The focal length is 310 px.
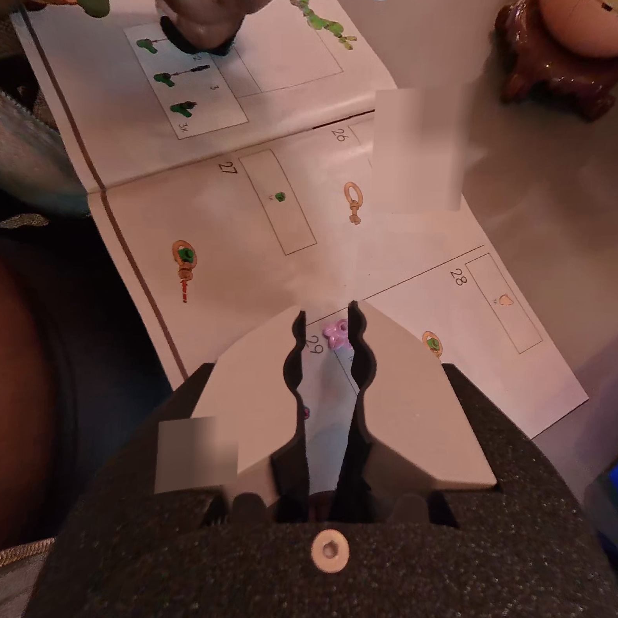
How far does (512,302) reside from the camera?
0.160 meters

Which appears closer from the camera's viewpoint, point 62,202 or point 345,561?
point 345,561

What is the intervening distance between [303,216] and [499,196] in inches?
4.59

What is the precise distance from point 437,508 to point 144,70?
0.234 m

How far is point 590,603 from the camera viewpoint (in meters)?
0.040

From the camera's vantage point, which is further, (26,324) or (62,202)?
(62,202)

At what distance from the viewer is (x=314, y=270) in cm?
15.7

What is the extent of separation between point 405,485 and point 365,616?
26mm

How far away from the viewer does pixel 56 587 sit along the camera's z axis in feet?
0.158

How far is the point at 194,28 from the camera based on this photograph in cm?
16.4

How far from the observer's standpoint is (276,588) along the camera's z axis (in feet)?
0.139

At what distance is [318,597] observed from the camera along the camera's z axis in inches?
1.62

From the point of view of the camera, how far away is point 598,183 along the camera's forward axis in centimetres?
19.2

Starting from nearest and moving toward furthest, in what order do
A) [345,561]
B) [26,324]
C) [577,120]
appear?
1. [345,561]
2. [26,324]
3. [577,120]

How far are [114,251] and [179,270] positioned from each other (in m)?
0.028

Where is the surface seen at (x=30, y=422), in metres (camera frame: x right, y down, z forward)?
(-0.121, 0.051, 0.145)

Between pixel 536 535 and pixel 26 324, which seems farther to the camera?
pixel 26 324

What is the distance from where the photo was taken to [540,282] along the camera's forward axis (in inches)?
6.53

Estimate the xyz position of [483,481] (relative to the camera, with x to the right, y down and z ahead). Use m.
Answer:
(0.035, 0.035, 0.058)

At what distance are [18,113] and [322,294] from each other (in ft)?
0.628

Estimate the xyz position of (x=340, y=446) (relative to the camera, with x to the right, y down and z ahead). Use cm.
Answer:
(1.5, 6.0, 13.1)

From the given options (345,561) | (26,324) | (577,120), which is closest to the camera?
(345,561)

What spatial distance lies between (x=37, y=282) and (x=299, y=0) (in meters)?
0.227
